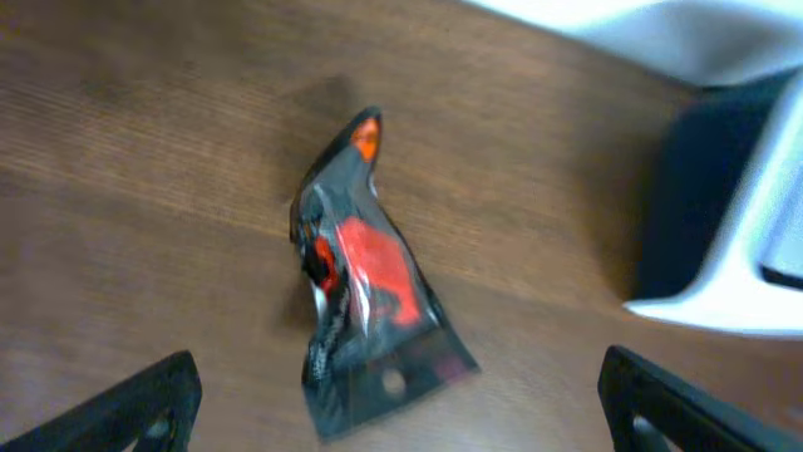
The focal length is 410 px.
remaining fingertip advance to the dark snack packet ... 0.07 meters
